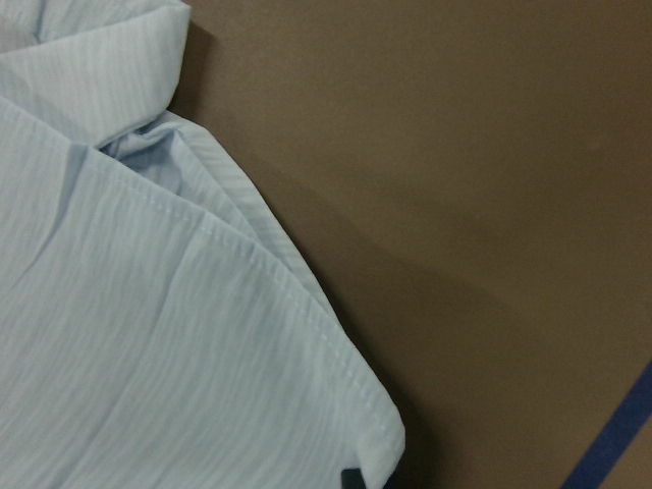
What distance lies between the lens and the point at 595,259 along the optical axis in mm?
161

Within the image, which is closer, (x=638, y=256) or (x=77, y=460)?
(x=638, y=256)

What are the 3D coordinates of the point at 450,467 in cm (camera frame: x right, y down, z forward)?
(4.4, 8.0, 16.8)

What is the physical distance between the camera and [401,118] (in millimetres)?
173

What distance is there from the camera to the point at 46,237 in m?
0.19

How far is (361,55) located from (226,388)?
0.434 ft

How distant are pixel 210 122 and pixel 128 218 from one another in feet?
0.16

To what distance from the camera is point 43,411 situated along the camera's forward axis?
0.19 metres

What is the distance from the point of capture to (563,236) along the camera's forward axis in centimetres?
16.3

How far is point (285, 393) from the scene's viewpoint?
0.538 ft

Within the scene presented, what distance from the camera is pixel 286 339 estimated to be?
166 mm

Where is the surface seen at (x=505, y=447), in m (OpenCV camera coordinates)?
(0.063, 0.072, 0.165)

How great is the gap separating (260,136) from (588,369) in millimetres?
144

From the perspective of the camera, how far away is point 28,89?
19.4 centimetres

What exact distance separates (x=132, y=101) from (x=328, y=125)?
75 mm

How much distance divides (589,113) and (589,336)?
7.7 centimetres

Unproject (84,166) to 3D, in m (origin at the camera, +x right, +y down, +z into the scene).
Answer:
(-0.096, -0.030, 0.186)

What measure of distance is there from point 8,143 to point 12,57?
0.120ft

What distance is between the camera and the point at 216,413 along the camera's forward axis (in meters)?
0.17

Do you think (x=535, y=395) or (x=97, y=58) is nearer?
(x=535, y=395)
